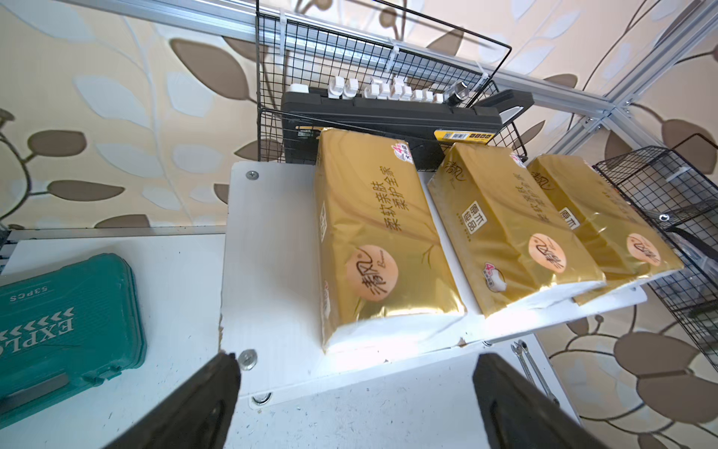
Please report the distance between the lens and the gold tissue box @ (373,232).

Close to 0.161 metres.

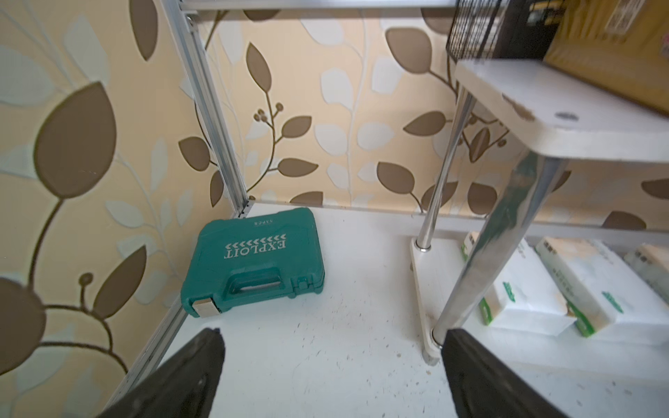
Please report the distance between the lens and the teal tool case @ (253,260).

Close to 0.434 metres.

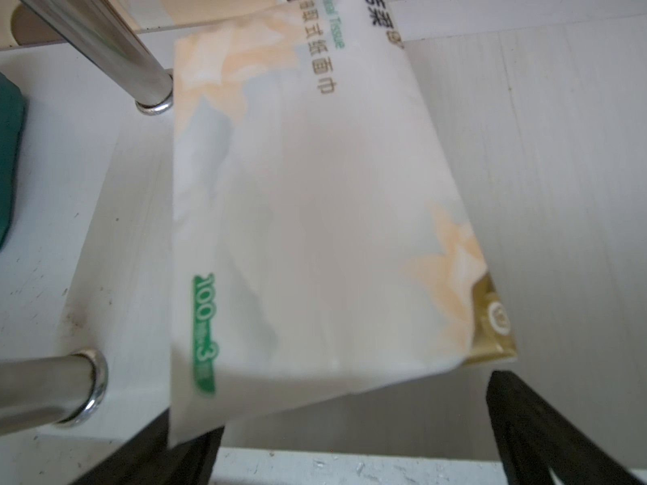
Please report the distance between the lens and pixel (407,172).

Close to 0.081 metres.

